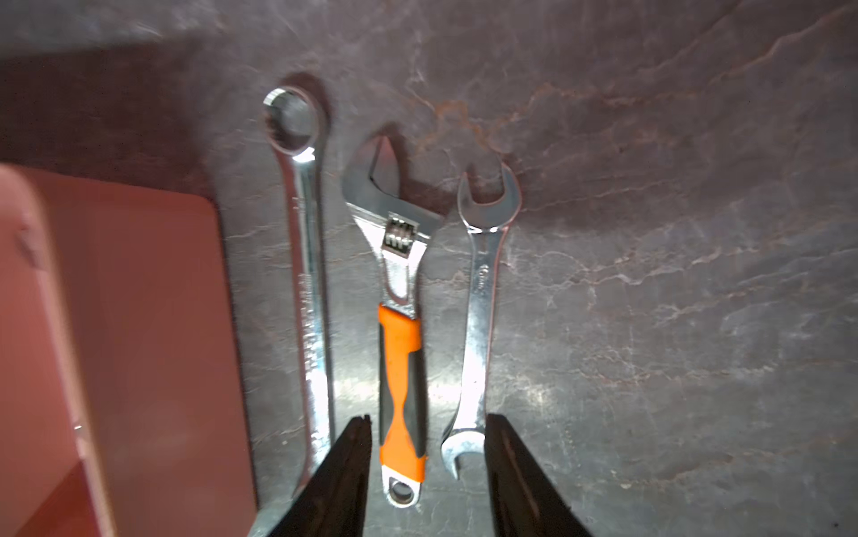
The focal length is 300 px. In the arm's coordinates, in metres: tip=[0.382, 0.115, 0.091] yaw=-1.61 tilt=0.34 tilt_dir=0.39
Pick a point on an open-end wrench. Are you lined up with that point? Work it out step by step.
Open-end wrench: at (480, 302)
Where the gripper would land: (446, 331)
Gap right in the image ~ 0.019 m
Gap up in the image ~ 0.019 m
Image right, in the arm's axes = (cos(yaw), sin(yaw)) = (cos(-1.61), sin(-1.61)) = (-0.039, -0.999)
Image up, in the arm's axes = (-sin(yaw), cos(yaw)) = (0.999, -0.039)
Move = gap right * image right + gap up * image up = 0.019 * (-0.039, -0.999) + 0.019 * (0.999, -0.039) = (0.018, -0.020) m
Goal = tip + move = (0.382, 0.115) + (0.018, -0.020) = (0.400, 0.095) m
Length of the move = sqrt(0.018**2 + (-0.020)**2) = 0.027 m
Lined up (within 0.02 m)? 0.027 >= 0.02, so no
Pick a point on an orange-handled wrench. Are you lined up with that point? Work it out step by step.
Orange-handled wrench: at (402, 362)
Where the gripper would land: (446, 331)
Gap right in the image ~ -0.024 m
Gap up in the image ~ -0.013 m
Image right, in the arm's axes = (cos(yaw), sin(yaw)) = (cos(-1.61), sin(-1.61)) = (-0.039, -0.999)
Image up, in the arm's axes = (-sin(yaw), cos(yaw)) = (0.999, -0.039)
Move = gap right * image right + gap up * image up = -0.024 * (-0.039, -0.999) + (-0.013) * (0.999, -0.039) = (-0.012, 0.024) m
Goal = tip + move = (0.382, 0.115) + (-0.012, 0.024) = (0.370, 0.139) m
Length of the move = sqrt((-0.012)**2 + 0.024**2) = 0.027 m
Lined up (within 0.02 m)? 0.027 >= 0.02, so no
